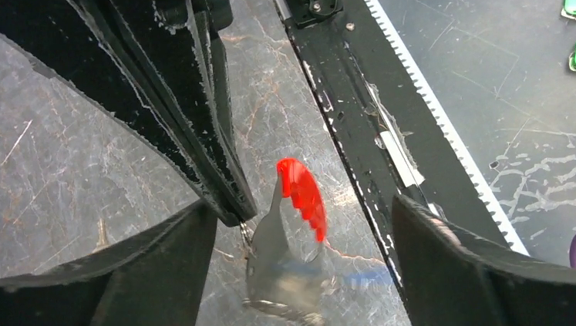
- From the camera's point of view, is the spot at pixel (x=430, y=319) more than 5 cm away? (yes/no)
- yes
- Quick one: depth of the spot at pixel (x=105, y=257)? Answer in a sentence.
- The camera is 8.7 cm from the spot at pixel (x=105, y=257).
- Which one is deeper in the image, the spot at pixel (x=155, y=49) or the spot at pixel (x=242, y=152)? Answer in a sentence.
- My answer is the spot at pixel (x=242, y=152).
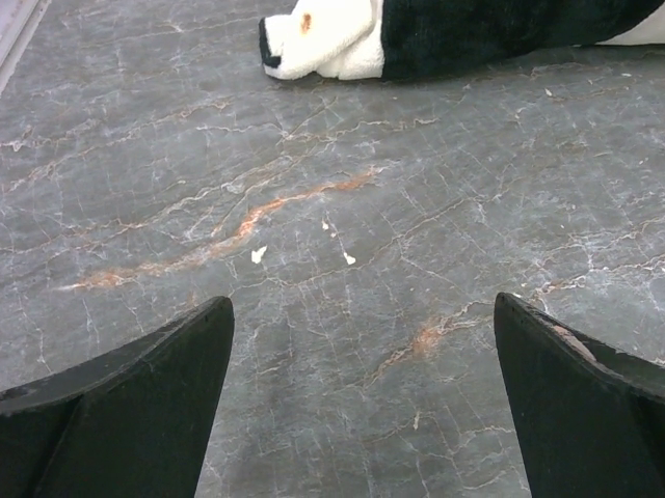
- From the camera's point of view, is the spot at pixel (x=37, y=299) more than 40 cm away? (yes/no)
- no
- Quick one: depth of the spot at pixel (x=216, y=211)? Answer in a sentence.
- The camera is 25.4 cm from the spot at pixel (x=216, y=211).
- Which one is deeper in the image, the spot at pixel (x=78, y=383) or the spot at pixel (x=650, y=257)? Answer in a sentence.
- My answer is the spot at pixel (x=650, y=257).
